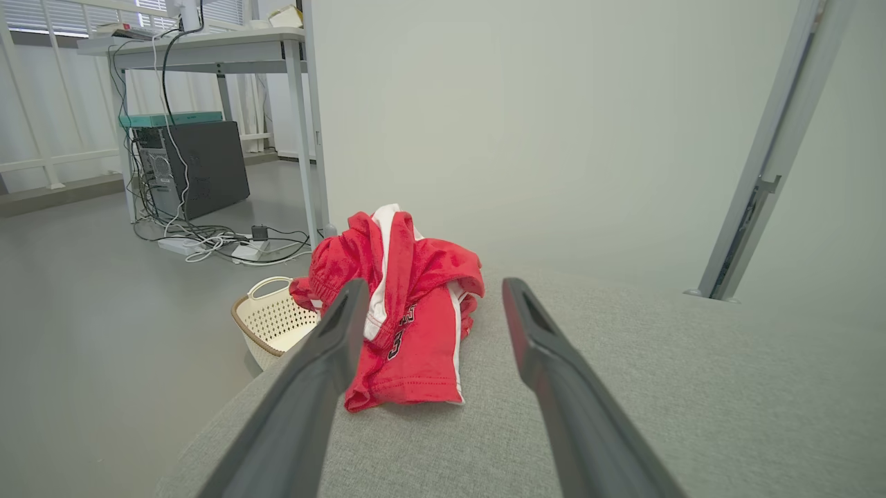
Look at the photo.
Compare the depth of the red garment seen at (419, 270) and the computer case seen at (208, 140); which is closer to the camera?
the red garment

